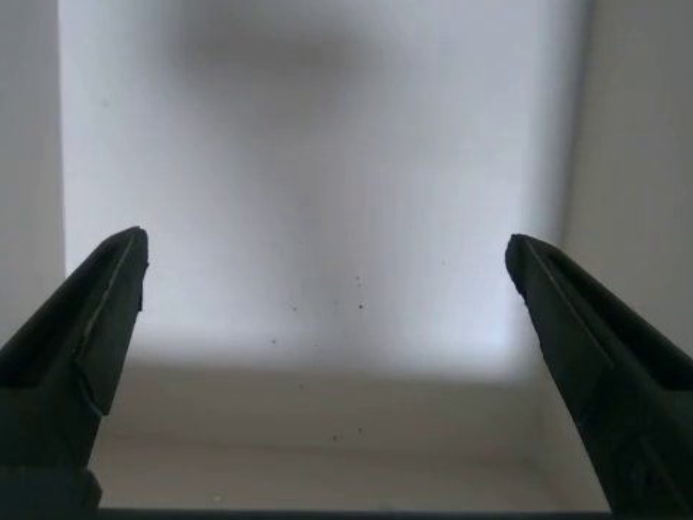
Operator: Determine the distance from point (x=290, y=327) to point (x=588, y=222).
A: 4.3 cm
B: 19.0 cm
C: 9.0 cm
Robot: B
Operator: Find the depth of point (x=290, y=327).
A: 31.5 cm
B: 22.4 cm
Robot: A
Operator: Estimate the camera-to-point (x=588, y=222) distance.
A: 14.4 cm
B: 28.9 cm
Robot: B
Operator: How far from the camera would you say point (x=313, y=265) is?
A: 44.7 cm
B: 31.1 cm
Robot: B
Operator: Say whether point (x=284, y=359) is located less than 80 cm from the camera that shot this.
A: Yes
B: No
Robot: A
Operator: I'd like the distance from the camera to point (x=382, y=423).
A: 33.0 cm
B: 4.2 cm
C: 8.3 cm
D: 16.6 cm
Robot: A
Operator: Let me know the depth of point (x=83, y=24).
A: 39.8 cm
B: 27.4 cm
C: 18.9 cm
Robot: B
